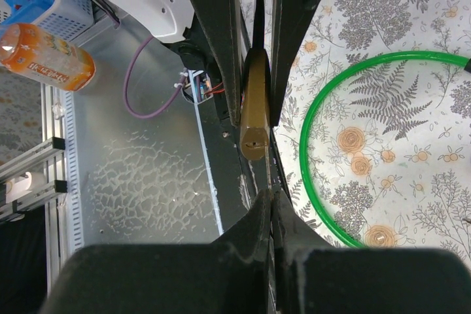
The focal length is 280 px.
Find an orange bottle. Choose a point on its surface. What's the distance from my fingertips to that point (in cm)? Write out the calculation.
Where the fingertips would meet: at (273, 195), depth ≈ 14.9 cm
Orange bottle: at (34, 53), depth ≈ 55.3 cm
Ahead = object depth - fingertip depth = 55.3 - 14.9 = 40.4 cm
Right of the fingertips ≈ -47.5 cm
Down from the fingertips ≈ -22.9 cm
Total distance = sqrt(ahead^2 + right^2 + down^2) = sqrt(40.4^2 + (-47.5)^2 + (-22.9)^2) = 66.4 cm
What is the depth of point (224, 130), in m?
0.50
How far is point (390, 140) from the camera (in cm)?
40.0
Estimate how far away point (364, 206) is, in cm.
40.0
